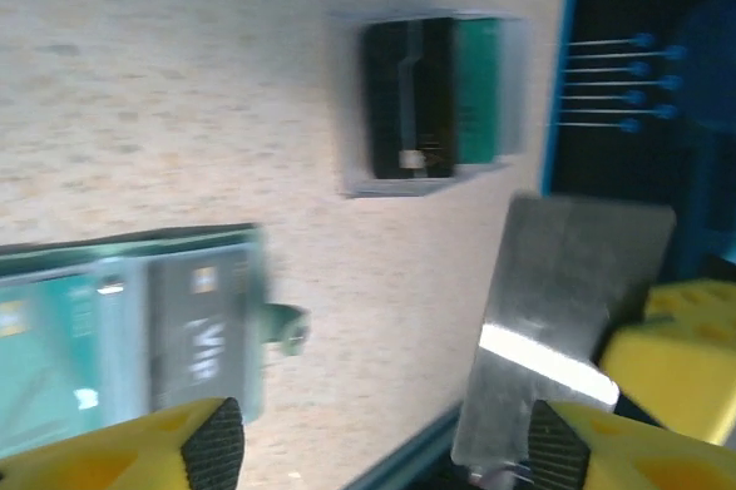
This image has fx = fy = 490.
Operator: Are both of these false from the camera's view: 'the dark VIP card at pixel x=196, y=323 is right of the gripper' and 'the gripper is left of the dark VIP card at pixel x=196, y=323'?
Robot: Yes.
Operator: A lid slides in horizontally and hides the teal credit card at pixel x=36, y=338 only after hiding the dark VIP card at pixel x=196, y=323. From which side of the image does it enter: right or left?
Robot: Right.
